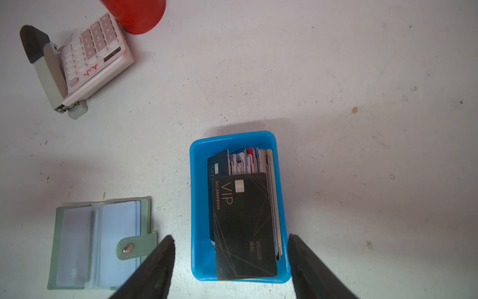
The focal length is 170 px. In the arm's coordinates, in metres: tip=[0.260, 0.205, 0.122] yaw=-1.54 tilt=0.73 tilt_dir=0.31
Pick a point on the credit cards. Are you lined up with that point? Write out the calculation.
Credit cards: pixel (246, 222)
Going straight down, the gripper lands at: (244, 222)
Error right in the image ≈ 0.001 m
Error up in the image ≈ 0.000 m
Image right, in the arm's axes = (cos(yaw), sin(yaw)) = (cos(-1.54), sin(-1.54)) = (0.031, -1.000)
Image up, in the arm's axes = (-sin(yaw), cos(yaw)) = (1.000, 0.031)
Move = error right × image right + error up × image up = 0.001 × (0.031, -1.000) + 0.000 × (1.000, 0.031) = (0.000, -0.001) m
Goal = tip + move = (0.260, 0.205) + (0.000, -0.001) = (0.260, 0.204) m
Distance to move = √(0.000² + (-0.001)²) = 0.001 m
Lined up (within 0.02 m)? 0.001 < 0.02, so yes
